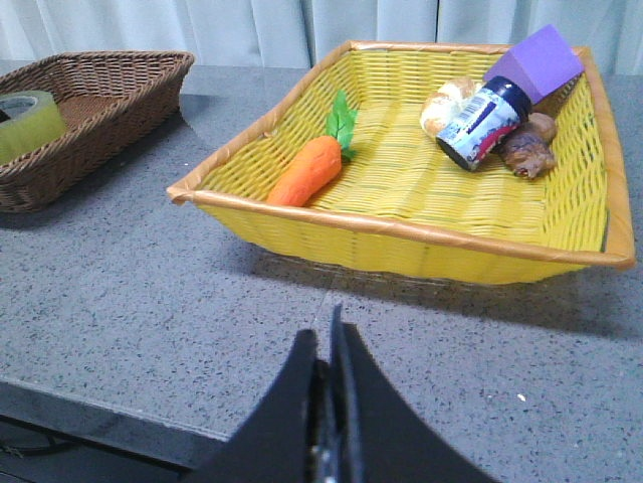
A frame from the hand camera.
From the viewpoint of this shot, is pixel (490, 311) under 17in away? Yep
From where the camera stands, is pixel (229, 73) or pixel (276, 147) closer? Pixel (276, 147)
Is it the case that pixel (520, 392) lies farther from the camera than pixel (550, 68)? Nope
Can you tell me which is farther away, pixel (248, 101) or pixel (136, 271)? Pixel (248, 101)
